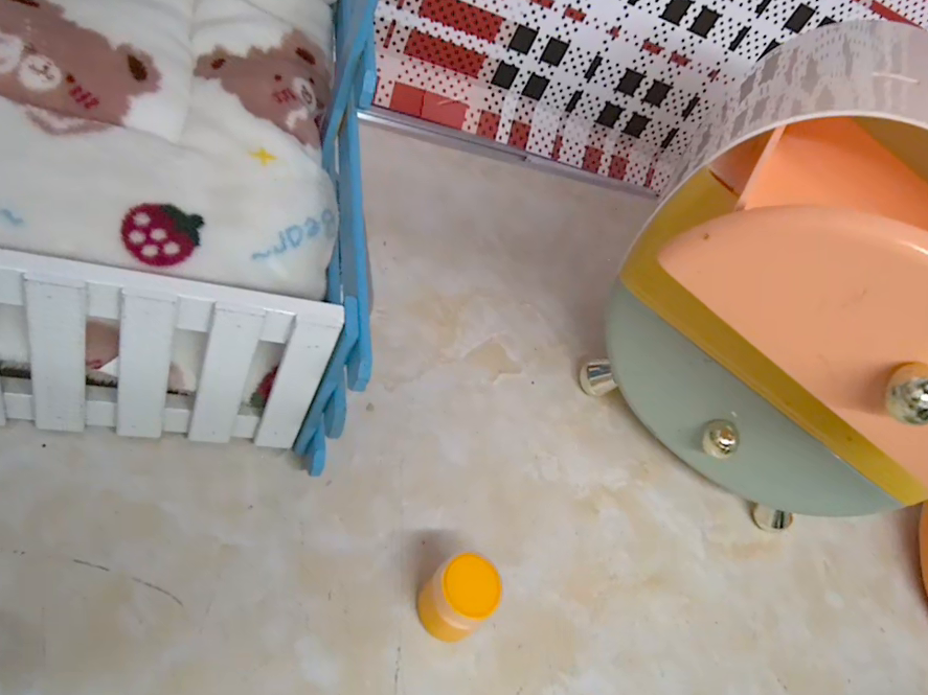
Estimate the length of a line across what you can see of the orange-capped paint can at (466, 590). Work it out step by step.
True span ≈ 4.4 cm
Edges: (427, 630), (492, 565)
Span in the image = sqrt((492 - 427)^2 + (630 - 565)^2) = 92 px
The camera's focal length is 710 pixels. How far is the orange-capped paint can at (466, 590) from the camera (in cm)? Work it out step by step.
Distance = focal length * true span / span in the image = 710 * 4.4 / 92 = 34.0 cm
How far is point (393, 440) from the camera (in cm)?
40.6
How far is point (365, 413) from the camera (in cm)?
40.6
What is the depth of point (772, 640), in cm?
45.5
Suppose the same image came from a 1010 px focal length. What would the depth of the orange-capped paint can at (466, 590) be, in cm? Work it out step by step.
Distance = focal length * true span / span in the image = 1010 * 4.4 / 92 = 48.3 cm
